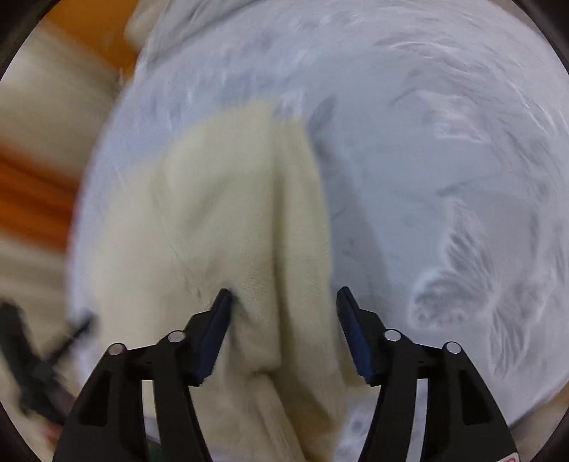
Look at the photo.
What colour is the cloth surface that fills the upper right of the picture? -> It is bluish-grey.
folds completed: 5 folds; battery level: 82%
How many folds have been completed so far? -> 5 folds have been completed.
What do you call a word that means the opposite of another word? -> It is called an antonym.
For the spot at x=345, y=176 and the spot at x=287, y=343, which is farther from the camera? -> The spot at x=345, y=176 is the farther one.
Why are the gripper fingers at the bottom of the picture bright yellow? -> They aren't yellow; the gripper fingers are black.
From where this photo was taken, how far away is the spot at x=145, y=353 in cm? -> It's roughly 6.3 centimetres from the lens.
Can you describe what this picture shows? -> A crumpled, pale piece of fabric lies on a wrinkled bluish-grey cloth, with dark gripper fingers reaching in from the bottom of the view.
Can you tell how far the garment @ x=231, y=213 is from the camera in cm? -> 13.1 centimetres, roughly.
